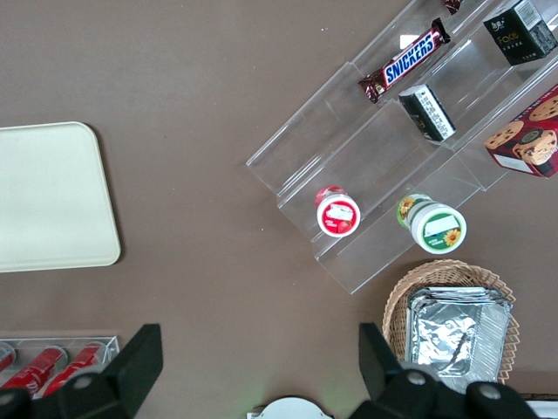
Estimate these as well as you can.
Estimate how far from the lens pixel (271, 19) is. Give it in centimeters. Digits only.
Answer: 52.9
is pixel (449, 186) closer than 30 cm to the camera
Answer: Nope.
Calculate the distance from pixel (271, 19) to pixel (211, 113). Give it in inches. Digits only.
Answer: 6.7
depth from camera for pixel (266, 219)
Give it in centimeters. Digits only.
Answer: 61.8
